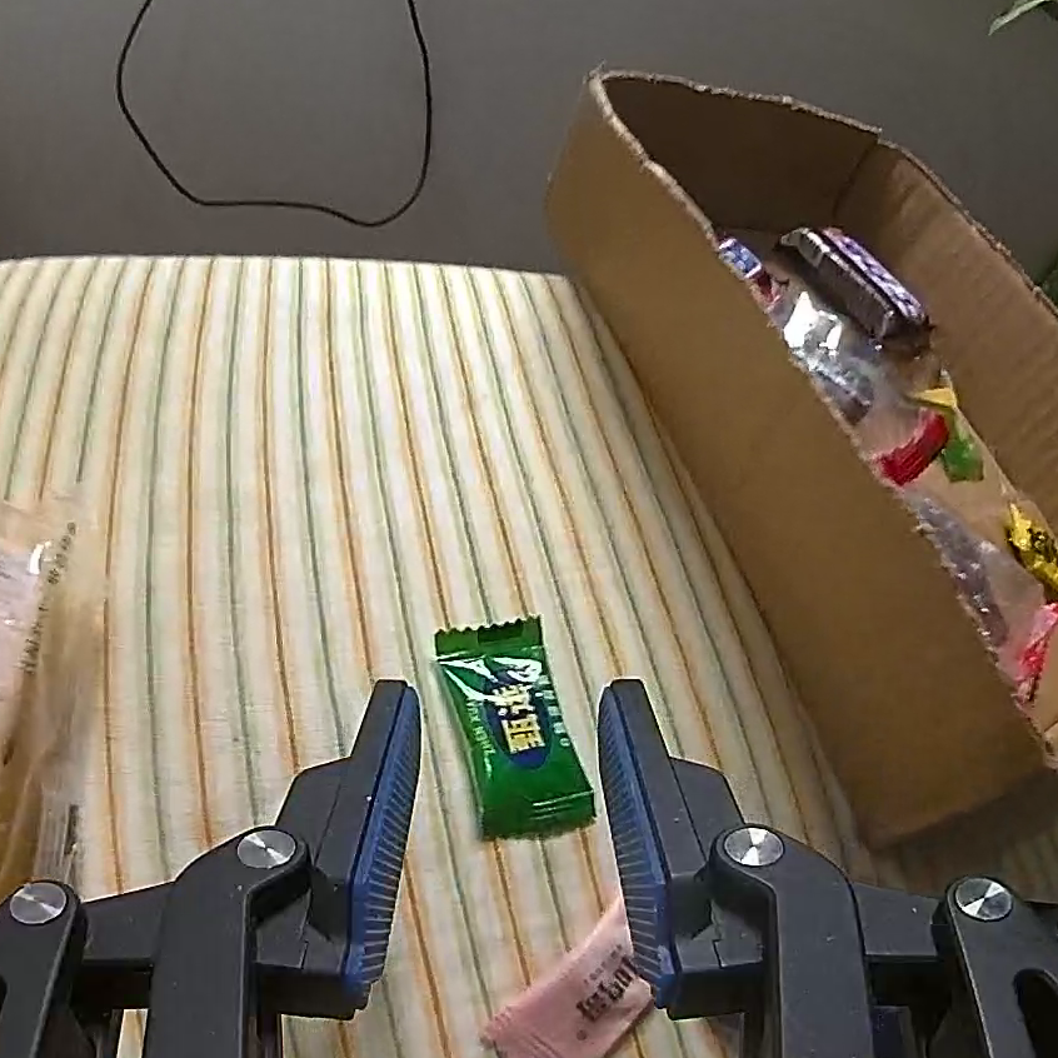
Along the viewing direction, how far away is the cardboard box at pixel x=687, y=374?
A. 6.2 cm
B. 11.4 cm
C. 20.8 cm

C

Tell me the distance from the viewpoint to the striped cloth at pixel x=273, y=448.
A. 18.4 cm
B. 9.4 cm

A

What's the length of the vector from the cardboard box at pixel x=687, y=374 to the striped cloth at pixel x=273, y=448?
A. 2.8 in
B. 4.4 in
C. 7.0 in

B

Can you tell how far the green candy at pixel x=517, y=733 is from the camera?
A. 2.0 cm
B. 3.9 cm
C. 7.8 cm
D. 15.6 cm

D

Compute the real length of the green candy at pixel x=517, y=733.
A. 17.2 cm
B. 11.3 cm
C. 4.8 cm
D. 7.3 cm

C

